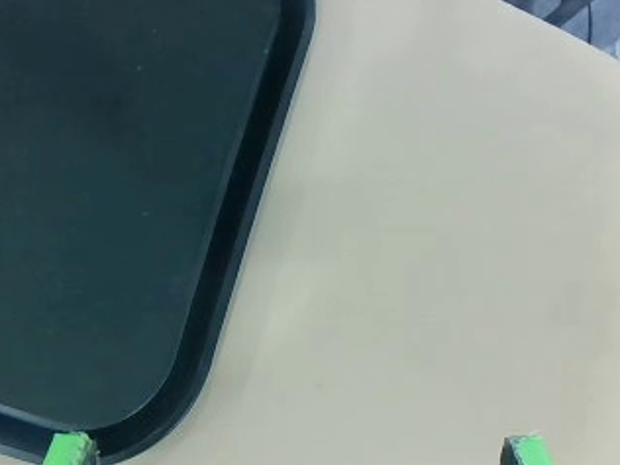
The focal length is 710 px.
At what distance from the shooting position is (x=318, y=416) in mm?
319

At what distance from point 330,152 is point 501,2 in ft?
0.414

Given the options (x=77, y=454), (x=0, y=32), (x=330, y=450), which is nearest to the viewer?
(x=77, y=454)

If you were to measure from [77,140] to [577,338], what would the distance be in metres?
0.266

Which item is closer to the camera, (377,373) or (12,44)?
(12,44)

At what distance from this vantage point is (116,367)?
29.6cm

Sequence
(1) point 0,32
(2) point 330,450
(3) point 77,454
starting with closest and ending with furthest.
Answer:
(3) point 77,454
(1) point 0,32
(2) point 330,450

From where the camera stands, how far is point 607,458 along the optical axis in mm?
357

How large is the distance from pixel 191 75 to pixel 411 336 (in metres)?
0.157

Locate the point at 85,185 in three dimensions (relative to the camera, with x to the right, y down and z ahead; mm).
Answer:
(-97, -21, 295)

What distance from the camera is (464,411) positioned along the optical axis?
0.337m

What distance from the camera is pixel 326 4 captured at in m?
0.328

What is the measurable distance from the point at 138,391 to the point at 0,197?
4.07 inches

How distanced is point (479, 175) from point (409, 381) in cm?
10.6

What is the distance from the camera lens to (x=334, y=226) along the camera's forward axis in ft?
1.065

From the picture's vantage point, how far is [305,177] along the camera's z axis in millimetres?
322

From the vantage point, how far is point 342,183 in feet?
1.071

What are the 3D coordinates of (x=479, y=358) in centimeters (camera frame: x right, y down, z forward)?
(8.4, 6.1, 34.0)

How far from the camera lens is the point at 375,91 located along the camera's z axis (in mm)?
332

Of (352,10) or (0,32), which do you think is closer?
(0,32)

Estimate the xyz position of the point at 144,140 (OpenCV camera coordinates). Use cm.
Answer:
(-7.2, -4.0, 30.2)

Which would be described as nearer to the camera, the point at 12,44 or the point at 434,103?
the point at 12,44

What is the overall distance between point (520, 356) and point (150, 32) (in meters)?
0.237
